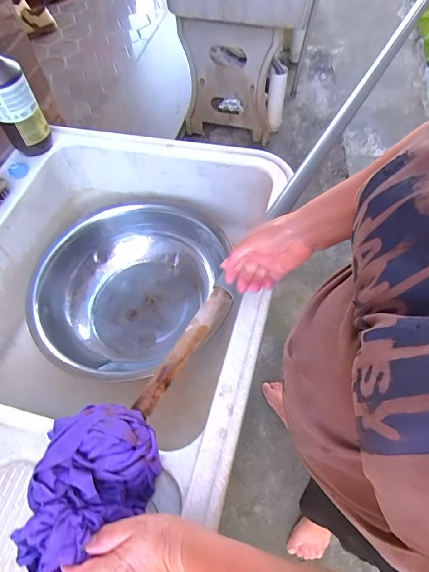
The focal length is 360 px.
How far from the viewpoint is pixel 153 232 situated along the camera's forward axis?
82.9cm

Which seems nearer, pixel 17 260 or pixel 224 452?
pixel 224 452

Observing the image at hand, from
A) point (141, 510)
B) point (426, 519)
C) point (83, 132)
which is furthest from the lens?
point (83, 132)

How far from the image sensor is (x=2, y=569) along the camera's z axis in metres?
0.449

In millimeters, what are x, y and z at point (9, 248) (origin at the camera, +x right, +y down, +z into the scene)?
(-398, -70, 705)

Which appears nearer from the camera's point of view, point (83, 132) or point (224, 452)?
point (224, 452)

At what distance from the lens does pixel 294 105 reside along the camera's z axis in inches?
73.38

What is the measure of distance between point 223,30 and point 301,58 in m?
0.509

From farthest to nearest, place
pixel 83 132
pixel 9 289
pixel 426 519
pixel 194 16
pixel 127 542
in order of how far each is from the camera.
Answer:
pixel 194 16
pixel 83 132
pixel 9 289
pixel 127 542
pixel 426 519

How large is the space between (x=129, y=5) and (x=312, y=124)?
130.7 centimetres

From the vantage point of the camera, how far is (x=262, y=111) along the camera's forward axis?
5.535 feet

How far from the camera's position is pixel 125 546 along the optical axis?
34.2 cm

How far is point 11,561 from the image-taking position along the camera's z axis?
0.454 m

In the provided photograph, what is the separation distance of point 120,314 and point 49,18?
216.4 centimetres

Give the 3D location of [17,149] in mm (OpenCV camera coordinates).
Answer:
(-407, -278, 769)

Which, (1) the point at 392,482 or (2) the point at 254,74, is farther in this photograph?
(2) the point at 254,74

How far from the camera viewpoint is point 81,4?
2253 mm

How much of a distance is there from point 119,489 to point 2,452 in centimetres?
27.7

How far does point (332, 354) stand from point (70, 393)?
25.49 inches

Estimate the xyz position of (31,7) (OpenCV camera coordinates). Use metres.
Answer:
(-1.034, -1.552, 2.161)

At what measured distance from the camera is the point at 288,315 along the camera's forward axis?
1.318 m

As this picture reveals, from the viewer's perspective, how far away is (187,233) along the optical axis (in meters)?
0.826

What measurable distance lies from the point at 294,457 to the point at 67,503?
2.955 ft
